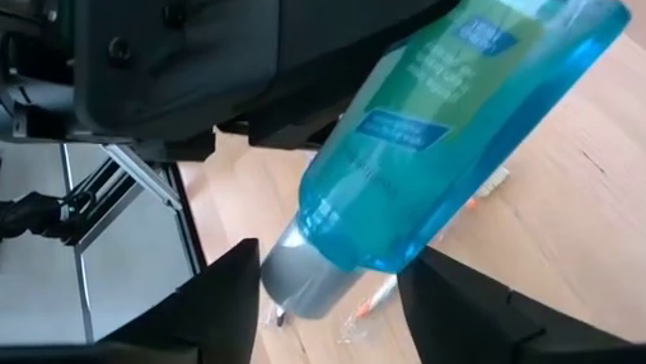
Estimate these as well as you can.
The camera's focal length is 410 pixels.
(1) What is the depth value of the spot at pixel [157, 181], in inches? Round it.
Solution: 22 inches
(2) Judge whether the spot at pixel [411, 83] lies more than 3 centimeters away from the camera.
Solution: Yes
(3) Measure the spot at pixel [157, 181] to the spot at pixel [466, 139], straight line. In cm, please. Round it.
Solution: 55 centimeters
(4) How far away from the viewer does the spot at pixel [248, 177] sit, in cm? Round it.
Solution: 51 centimeters
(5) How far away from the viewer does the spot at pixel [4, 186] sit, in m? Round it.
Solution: 3.14 meters
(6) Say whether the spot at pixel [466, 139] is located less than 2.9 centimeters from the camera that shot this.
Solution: No
